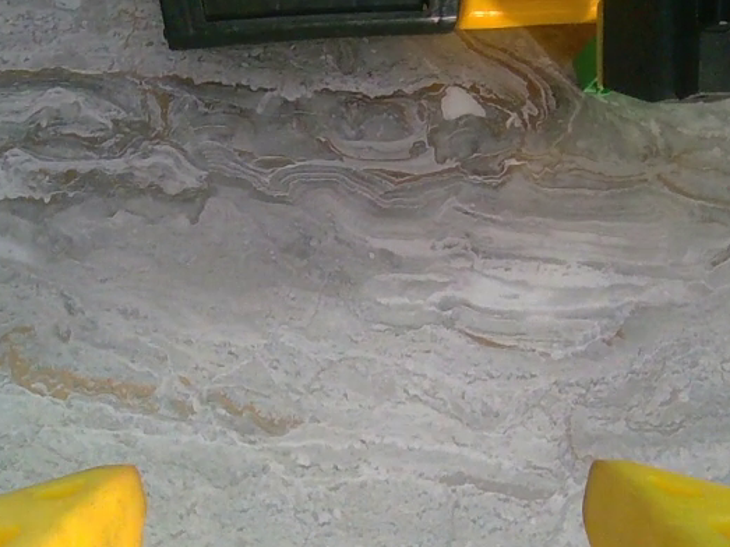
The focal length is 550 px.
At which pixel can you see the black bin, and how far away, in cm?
(306, 2), 21.6 cm

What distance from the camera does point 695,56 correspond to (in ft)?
0.59

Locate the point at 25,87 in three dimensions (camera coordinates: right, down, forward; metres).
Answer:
(-0.138, -0.076, 0.220)

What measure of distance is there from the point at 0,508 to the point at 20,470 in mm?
132

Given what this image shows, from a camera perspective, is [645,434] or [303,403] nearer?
[303,403]

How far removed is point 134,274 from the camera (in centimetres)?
20.7

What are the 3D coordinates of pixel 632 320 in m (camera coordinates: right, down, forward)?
(0.120, 0.021, 0.246)

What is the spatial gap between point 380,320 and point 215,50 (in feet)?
0.46

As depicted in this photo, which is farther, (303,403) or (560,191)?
(560,191)

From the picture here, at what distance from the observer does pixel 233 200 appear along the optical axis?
0.736 ft

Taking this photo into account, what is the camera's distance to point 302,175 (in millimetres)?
234

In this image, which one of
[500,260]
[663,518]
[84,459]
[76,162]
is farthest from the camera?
[500,260]

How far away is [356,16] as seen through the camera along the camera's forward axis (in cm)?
22.2

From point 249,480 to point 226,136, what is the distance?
13.9 cm

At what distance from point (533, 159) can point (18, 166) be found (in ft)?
0.72

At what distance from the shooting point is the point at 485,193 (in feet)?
0.82

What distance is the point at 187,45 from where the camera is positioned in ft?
0.69

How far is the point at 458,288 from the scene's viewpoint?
23.3 centimetres

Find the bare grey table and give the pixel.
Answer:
(320, 316)
